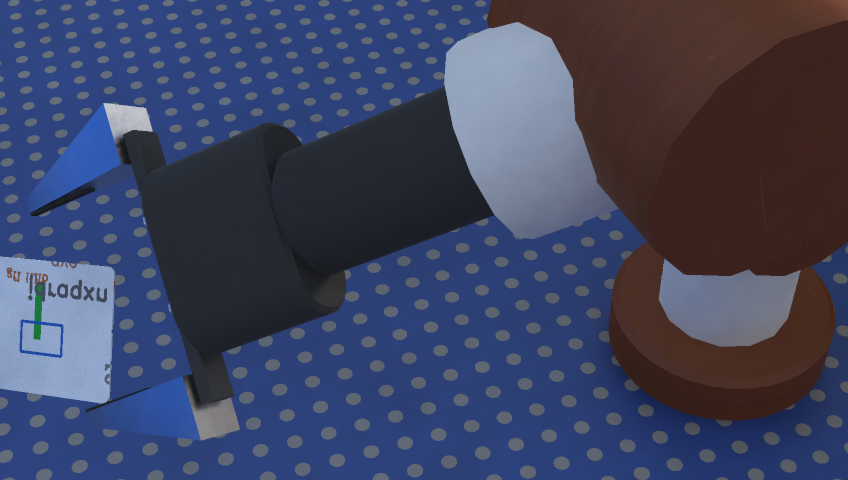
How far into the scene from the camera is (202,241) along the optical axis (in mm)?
478

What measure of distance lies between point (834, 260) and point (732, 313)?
144 millimetres

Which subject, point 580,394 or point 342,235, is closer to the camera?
point 342,235

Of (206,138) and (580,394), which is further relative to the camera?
(206,138)

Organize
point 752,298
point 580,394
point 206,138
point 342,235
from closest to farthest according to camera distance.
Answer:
point 342,235 → point 752,298 → point 580,394 → point 206,138

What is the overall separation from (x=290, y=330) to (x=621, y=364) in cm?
19.2

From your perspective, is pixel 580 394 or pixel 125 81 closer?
pixel 580 394

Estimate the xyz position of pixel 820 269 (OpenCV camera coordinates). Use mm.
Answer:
(240, 18, 800)

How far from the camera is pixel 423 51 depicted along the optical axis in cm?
96.3

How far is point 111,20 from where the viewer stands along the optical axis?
997 mm

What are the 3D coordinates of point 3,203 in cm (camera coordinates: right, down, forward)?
(-27.2, -2.4, 85.4)

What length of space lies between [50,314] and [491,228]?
35.8cm

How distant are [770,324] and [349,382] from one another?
0.763 ft

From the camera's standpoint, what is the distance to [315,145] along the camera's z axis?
465mm

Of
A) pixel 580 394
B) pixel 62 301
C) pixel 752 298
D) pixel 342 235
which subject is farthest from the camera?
pixel 580 394

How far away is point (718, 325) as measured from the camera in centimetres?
70.2

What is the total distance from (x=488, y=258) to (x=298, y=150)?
35.5cm

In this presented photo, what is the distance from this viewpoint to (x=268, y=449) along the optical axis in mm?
712

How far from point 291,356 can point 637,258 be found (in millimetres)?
206

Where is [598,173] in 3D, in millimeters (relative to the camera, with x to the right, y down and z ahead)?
(54, -21, 409)

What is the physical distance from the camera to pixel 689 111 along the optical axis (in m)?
0.36

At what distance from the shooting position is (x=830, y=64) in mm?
373

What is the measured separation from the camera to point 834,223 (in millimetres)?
641
